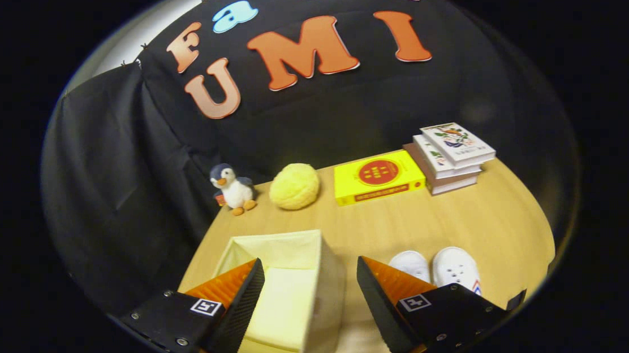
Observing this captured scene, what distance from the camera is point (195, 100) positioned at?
2.452ft

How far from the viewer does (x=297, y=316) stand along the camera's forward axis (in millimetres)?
269

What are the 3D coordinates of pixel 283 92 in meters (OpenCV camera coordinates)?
(-0.125, -0.404, 0.698)

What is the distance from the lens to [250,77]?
2.178ft

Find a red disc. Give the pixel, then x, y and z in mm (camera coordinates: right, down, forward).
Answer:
(378, 176), at (192, -2, 534)

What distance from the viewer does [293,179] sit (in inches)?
21.54

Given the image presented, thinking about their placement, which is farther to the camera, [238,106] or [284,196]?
[238,106]

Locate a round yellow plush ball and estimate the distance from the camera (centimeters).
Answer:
[294,186], 53.9 centimeters

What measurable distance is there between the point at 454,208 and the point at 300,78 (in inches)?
28.97

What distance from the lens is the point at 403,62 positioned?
53.8 cm

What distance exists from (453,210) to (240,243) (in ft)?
1.645

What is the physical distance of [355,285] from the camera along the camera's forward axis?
30.2 cm

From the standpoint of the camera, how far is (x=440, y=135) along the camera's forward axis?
51.4cm

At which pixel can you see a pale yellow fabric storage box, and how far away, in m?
(329,291), 0.224 m

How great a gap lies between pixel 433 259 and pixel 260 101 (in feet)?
2.840

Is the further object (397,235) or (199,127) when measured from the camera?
(199,127)

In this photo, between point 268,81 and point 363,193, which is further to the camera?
point 268,81

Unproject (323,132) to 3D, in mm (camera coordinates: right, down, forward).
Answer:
(39, -219, 781)

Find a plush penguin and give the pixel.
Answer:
(232, 188)

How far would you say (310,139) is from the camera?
0.808 m

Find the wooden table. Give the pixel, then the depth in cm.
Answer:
[448,224], 33.8 cm

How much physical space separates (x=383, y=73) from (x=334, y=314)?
0.842 metres
